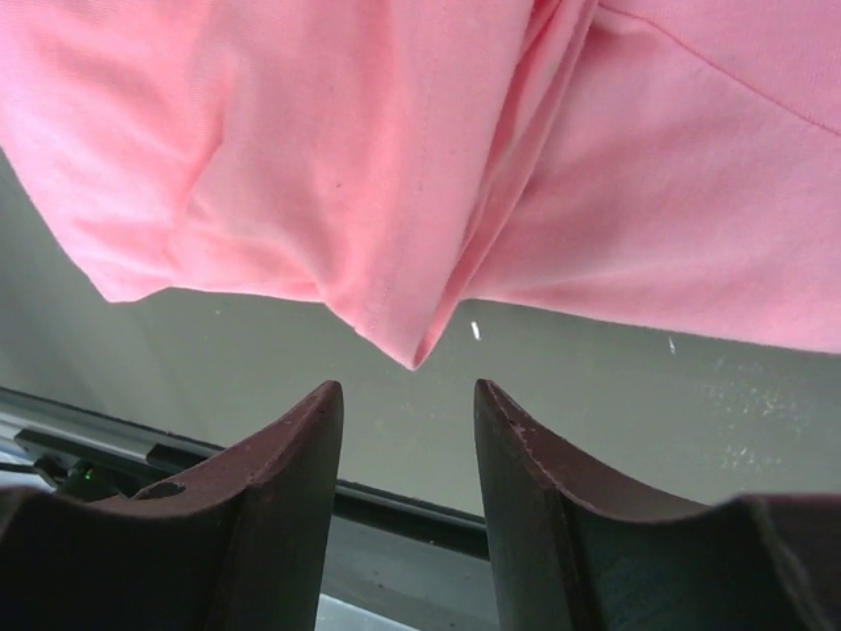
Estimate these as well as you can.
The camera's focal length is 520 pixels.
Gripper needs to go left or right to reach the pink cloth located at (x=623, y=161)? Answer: Right.
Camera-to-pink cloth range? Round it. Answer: 0.11 metres.
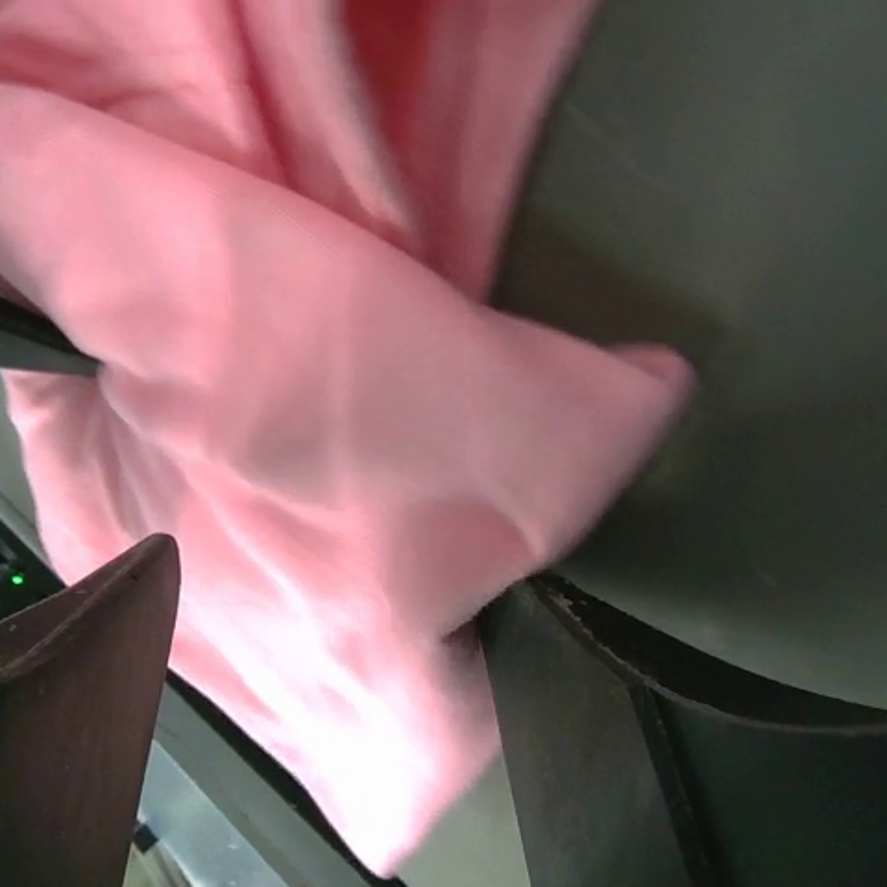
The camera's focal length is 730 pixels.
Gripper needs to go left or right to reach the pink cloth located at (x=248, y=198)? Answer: Left.
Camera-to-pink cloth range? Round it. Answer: 0.12 metres.
